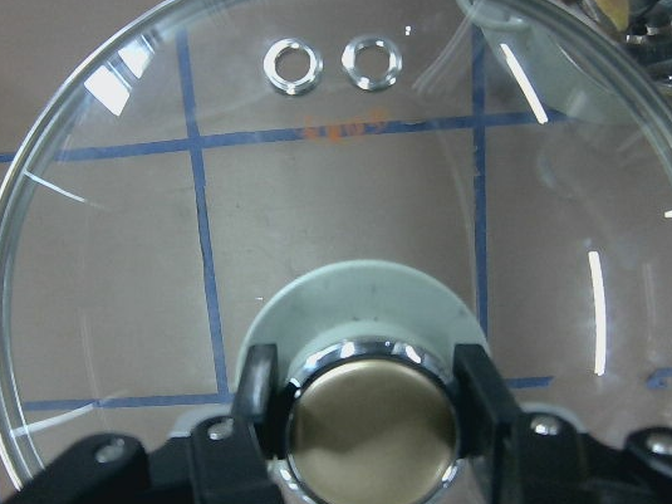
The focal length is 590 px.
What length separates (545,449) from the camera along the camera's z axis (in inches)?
4.10

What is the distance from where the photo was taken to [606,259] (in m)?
0.503

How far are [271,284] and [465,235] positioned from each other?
171mm

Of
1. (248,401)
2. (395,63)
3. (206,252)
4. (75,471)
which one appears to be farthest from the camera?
(206,252)

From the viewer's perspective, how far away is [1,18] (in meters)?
0.463

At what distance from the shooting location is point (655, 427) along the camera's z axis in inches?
4.35

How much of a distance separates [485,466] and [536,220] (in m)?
0.399

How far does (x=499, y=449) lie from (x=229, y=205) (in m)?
0.405

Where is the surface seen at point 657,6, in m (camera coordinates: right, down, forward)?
(0.224, -0.171, 0.407)

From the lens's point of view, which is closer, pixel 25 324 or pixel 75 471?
pixel 75 471

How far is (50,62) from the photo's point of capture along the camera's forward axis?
47.0 centimetres

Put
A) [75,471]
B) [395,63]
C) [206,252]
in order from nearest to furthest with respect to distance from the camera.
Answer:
[75,471]
[395,63]
[206,252]

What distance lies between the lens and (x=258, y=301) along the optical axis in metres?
0.516

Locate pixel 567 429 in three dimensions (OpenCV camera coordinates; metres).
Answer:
(0.042, 0.032, 0.109)

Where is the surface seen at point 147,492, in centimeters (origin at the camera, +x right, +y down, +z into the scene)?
(-3.2, 4.1, 10.1)

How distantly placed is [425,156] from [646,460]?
1.314 feet

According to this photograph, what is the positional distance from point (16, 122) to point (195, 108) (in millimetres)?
152

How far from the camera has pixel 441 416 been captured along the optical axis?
0.130 m

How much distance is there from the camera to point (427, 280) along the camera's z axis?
15.3cm

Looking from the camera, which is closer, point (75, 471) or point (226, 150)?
point (75, 471)

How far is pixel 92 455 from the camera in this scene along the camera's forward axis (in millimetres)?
101

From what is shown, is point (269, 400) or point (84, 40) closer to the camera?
point (269, 400)

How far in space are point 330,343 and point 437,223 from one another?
37.5 cm
